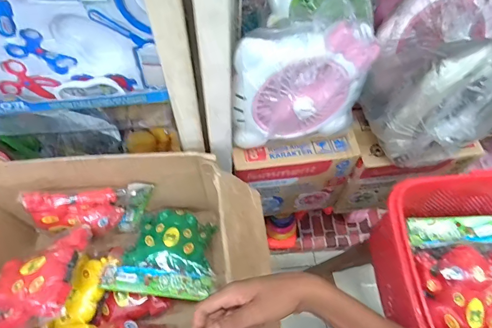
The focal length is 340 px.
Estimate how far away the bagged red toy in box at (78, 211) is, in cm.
61.1
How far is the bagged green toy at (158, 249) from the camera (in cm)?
65.2
